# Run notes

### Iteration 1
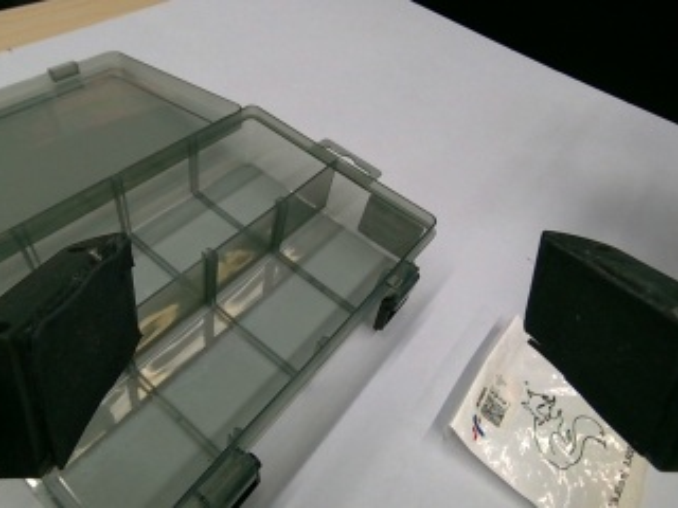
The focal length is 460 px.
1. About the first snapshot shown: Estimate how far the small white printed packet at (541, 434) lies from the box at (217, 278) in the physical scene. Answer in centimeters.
17 cm
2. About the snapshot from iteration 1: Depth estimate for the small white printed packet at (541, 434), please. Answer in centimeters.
22 cm

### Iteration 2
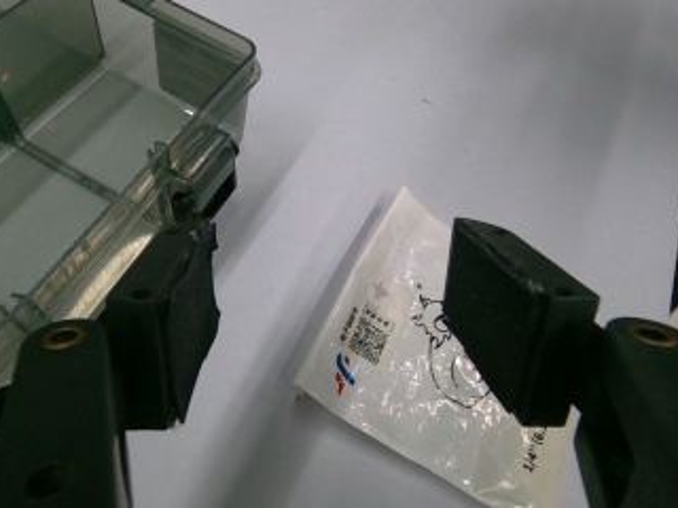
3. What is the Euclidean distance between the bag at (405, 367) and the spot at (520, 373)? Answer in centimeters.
6 cm
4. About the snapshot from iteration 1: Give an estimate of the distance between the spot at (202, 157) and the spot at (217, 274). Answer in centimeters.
8 cm
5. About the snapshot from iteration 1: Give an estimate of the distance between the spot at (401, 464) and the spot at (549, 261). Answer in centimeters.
14 cm
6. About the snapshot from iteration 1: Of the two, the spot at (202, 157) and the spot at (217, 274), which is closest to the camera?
the spot at (217, 274)
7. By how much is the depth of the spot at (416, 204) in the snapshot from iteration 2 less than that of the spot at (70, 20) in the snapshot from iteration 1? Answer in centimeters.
21 cm
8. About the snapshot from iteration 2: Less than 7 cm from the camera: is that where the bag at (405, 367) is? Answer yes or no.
no
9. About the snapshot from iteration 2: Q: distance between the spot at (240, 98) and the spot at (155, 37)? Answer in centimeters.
4 cm
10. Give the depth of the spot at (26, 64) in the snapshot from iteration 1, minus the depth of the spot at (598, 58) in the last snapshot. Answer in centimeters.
6 cm
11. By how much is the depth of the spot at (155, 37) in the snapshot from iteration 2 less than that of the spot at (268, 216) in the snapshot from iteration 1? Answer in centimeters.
7 cm
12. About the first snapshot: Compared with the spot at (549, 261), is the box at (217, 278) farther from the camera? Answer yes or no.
yes
